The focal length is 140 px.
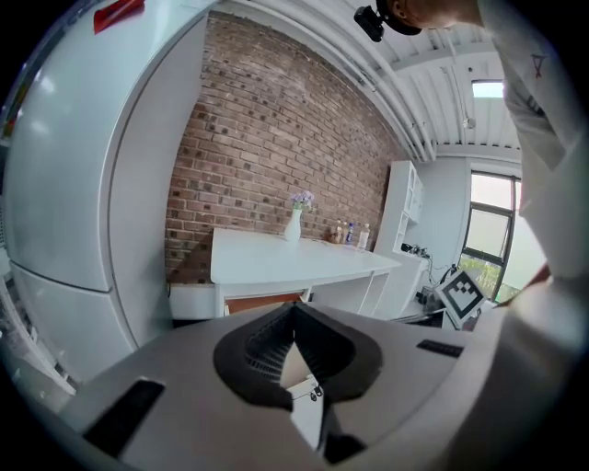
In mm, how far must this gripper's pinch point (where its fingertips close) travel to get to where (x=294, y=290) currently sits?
389

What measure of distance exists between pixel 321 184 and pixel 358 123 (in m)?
0.89

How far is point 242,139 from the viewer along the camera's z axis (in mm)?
721

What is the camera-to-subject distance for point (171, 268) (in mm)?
671

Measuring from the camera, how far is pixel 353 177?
1286 millimetres

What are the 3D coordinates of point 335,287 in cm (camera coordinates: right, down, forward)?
(30.5, 40.6, 103.6)

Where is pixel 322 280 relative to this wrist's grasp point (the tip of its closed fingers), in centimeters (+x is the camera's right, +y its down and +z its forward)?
(9.6, 12.5, 43.1)

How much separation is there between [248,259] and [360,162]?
1.46 m

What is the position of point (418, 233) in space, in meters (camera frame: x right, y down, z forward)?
(2.118, -0.049, 1.976)

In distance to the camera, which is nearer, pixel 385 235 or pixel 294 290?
pixel 294 290

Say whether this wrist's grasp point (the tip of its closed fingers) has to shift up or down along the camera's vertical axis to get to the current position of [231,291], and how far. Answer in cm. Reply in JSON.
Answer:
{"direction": "down", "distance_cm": 10.2}

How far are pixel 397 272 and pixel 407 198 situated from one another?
91.5 cm

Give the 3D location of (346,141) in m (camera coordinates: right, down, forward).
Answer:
(0.474, -0.906, 1.135)

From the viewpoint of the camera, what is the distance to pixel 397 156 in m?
1.72

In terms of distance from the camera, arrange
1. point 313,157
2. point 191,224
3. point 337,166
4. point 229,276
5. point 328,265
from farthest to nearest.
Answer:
point 337,166 > point 313,157 > point 191,224 > point 328,265 > point 229,276

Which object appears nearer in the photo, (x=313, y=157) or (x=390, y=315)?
(x=313, y=157)

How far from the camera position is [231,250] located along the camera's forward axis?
18.83 inches

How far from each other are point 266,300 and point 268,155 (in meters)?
0.84

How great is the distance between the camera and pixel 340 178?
120.2 cm

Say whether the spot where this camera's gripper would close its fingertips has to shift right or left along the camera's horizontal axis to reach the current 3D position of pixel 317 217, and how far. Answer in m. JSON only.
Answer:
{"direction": "right", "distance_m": 0.173}

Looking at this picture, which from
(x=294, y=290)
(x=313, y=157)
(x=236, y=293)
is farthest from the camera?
(x=313, y=157)

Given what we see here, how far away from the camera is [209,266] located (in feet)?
2.62

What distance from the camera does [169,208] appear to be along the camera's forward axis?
0.61 metres

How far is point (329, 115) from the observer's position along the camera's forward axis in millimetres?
972

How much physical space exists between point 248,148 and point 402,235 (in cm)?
198.5

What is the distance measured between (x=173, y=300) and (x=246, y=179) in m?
0.93

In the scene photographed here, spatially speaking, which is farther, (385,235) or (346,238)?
(385,235)
